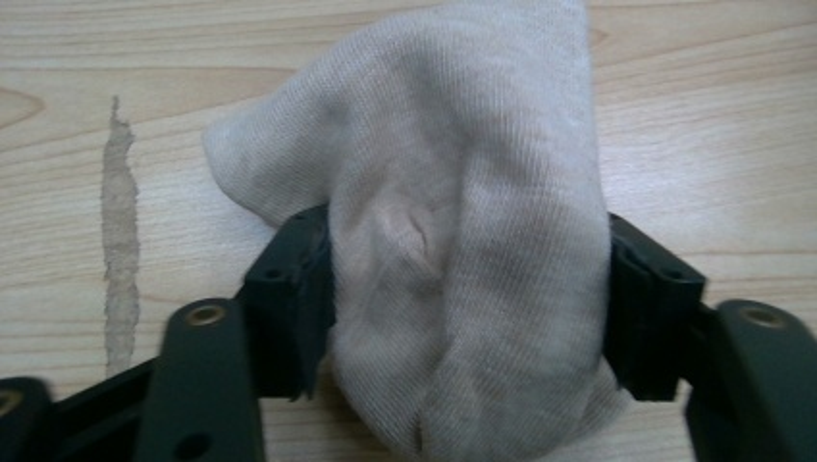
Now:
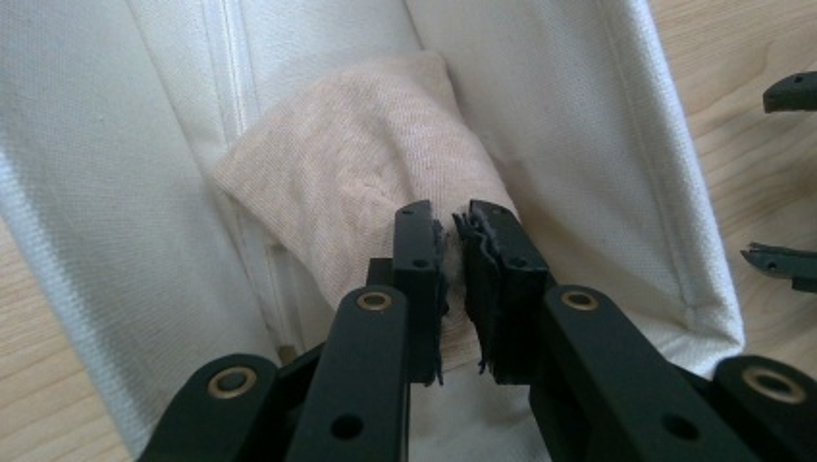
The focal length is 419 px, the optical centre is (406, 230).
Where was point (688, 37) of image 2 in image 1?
out of view
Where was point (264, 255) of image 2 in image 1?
out of view
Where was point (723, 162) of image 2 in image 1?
out of view
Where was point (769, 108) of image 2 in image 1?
out of view
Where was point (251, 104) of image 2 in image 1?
out of view
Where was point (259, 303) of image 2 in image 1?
out of view
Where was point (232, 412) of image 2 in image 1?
on the gripper
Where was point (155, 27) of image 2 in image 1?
out of view
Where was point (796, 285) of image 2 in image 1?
out of view
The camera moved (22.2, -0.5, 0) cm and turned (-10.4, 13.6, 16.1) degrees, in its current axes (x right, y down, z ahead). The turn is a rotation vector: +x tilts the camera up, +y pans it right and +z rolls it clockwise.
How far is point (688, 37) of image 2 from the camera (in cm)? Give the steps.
In image 1: out of view, so can't triangulate
Depth by eye ≈ 21.9 cm
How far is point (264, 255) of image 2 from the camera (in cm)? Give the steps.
In image 1: out of view, so can't triangulate
Depth by eye ≈ 14.9 cm
